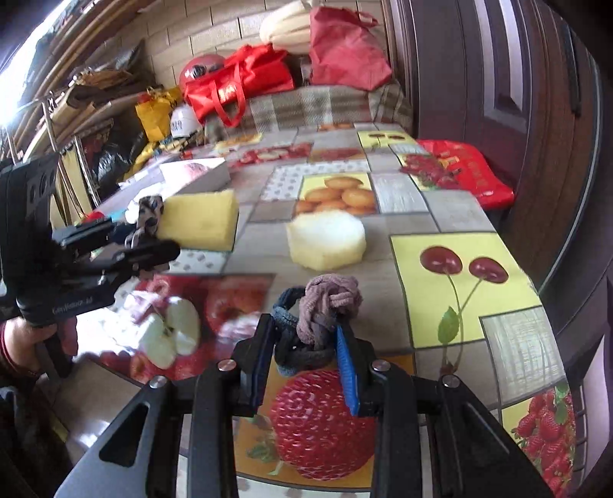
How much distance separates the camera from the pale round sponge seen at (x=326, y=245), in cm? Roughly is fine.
19 centimeters.
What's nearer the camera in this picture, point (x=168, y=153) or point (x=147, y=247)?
Point (x=147, y=247).
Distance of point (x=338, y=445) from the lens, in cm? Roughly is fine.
10 centimeters.
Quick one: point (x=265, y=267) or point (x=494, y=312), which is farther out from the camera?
Point (x=265, y=267).
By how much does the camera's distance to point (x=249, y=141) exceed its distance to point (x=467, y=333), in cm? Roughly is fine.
47 centimeters.
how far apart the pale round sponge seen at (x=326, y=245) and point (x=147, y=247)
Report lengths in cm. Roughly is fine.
14 centimeters.
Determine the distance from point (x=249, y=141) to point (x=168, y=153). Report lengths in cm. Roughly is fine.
52 centimeters.
